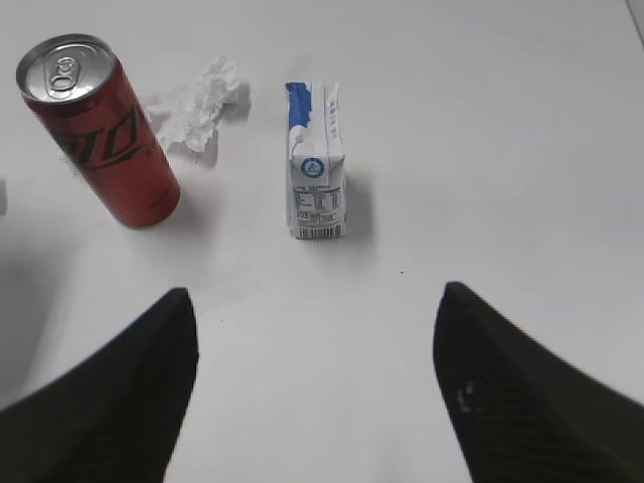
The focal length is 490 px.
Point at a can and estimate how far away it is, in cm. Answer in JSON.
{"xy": [74, 86], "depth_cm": 26.9}
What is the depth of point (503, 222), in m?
0.386
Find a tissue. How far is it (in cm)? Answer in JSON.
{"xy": [182, 115], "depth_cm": 42.5}
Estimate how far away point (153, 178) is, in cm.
34.8
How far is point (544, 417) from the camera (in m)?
0.070
